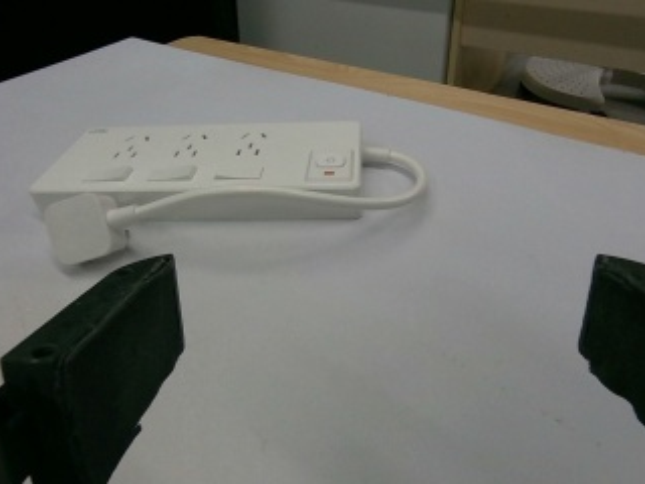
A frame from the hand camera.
- So which is further, the surface at <43, 91> or the plug at pixel <79, 228>?
= surface at <43, 91>
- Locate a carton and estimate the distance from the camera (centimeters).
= Can't see any carton.
